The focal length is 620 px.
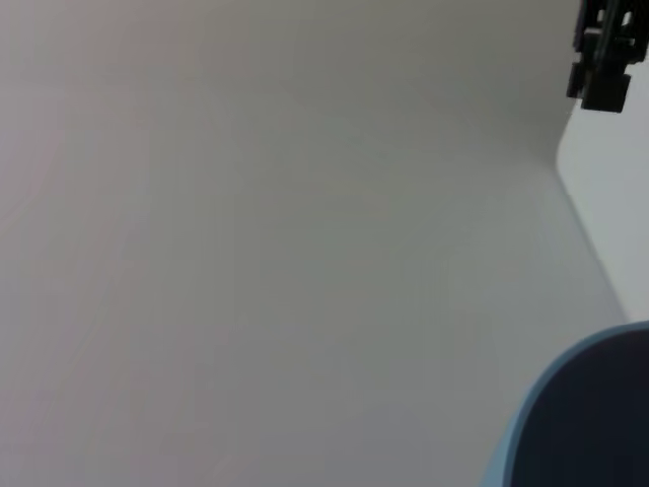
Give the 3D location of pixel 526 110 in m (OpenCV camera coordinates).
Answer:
(0.251, -0.163, 0.746)

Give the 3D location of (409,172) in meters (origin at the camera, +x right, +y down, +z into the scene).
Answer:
(0.100, -0.081, 0.678)

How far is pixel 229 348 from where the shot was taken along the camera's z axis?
19.61 inches

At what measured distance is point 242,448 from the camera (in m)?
0.440

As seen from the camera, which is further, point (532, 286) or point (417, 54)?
point (417, 54)

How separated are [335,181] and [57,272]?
0.286 metres

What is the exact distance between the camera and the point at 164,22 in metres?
0.734

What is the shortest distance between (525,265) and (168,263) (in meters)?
0.334

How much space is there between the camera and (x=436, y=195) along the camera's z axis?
0.655 metres

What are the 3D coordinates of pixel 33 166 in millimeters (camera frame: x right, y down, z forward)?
(-291, -81, 639)

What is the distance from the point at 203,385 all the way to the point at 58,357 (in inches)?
4.59

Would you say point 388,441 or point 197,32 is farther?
point 197,32

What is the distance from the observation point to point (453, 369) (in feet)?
1.641

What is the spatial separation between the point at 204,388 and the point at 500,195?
0.377 metres

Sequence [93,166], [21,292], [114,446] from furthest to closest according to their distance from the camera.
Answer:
[93,166] → [21,292] → [114,446]

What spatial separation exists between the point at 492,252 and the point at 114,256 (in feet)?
1.165

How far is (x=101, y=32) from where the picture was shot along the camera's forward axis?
737 mm

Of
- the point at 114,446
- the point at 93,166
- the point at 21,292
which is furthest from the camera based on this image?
the point at 93,166

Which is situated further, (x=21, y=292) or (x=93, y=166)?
(x=93, y=166)

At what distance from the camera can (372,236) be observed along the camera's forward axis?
1.977ft

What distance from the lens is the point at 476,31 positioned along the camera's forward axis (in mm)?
739

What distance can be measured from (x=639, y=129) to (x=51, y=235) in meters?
0.535

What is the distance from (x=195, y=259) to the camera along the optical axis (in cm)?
56.2
